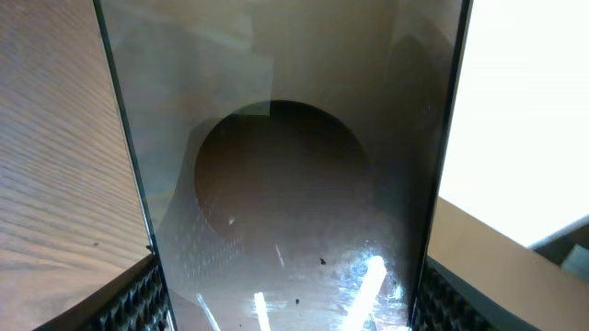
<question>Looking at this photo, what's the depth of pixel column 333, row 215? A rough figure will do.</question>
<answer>I'd estimate 3 inches.</answer>
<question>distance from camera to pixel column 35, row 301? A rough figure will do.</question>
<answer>9 inches from the camera.</answer>
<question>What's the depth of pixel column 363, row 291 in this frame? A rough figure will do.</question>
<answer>Depth: 3 inches.</answer>
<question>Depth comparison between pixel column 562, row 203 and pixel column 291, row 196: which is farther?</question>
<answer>Pixel column 562, row 203, I'd say.</answer>
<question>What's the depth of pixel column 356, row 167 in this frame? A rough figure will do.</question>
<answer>3 inches, roughly.</answer>
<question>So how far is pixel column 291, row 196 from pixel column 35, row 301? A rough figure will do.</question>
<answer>approx 11 inches</answer>
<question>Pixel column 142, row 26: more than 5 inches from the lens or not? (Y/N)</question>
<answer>N</answer>
